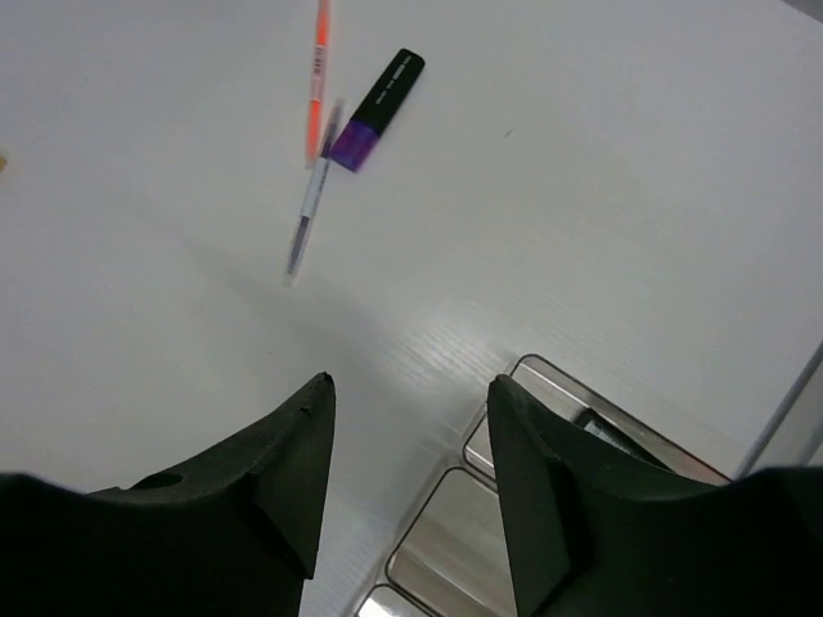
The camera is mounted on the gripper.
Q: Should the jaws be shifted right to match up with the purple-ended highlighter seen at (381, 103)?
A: no
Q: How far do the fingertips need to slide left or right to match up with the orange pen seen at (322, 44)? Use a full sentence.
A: The lateral shift required before the jaws line up with the orange pen seen at (322, 44) is 7.4 centimetres left.
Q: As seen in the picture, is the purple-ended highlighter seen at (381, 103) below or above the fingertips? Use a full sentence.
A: In the picture, the purple-ended highlighter seen at (381, 103) is above the fingertips.
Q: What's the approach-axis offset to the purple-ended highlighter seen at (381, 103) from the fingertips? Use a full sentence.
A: In the pointing direction, the distance still to close between the jaws and the purple-ended highlighter seen at (381, 103) is 29.4 centimetres.
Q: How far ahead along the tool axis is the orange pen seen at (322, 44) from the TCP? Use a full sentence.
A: The remaining forward travel before the fingers are even with the orange pen seen at (322, 44) is 35.3 centimetres.
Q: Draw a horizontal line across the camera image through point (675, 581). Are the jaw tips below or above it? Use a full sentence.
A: In the camera image, the jaw tips are above point (675, 581).
